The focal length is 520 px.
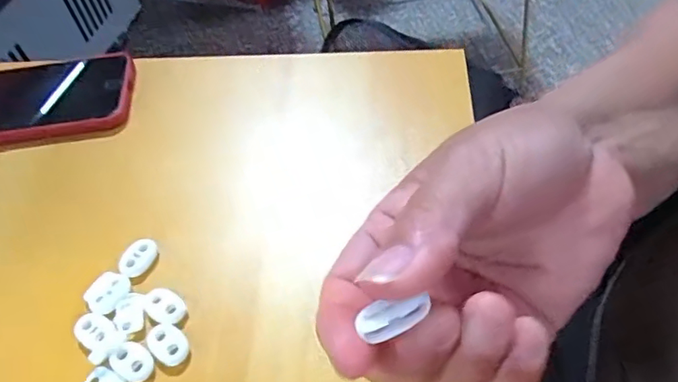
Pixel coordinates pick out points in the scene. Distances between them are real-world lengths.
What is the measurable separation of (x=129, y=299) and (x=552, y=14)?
1.247m

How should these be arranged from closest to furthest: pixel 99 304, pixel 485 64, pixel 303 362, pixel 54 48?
1. pixel 303 362
2. pixel 99 304
3. pixel 54 48
4. pixel 485 64

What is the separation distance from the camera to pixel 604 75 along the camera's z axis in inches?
8.79

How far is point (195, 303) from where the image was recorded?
10.46 inches

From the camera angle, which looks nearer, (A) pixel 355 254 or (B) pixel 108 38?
(A) pixel 355 254

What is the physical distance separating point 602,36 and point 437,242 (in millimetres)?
1240

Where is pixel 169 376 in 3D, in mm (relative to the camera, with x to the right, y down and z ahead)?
(-78, 85, 241)

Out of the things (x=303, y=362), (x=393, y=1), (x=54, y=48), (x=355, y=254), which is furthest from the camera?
(x=393, y=1)

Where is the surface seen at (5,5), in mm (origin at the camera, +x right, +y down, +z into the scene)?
(-577, -320, 903)

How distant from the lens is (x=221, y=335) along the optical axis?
0.254 meters

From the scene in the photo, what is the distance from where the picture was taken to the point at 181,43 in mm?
1377

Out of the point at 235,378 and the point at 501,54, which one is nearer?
the point at 235,378

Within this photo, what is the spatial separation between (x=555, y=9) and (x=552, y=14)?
0.025 meters

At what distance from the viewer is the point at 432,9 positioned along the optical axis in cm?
129.7

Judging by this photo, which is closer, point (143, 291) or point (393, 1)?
point (143, 291)

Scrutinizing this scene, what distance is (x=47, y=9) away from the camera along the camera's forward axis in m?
1.014

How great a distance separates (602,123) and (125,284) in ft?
0.762

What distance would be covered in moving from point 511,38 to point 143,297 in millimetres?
1123

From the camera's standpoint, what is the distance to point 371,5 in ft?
4.247

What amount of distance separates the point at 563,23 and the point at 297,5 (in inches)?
25.55

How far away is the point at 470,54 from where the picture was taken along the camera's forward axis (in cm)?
117.6

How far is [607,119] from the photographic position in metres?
0.200

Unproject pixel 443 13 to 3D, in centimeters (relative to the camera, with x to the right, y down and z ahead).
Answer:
(25.9, -43.9, 129.3)
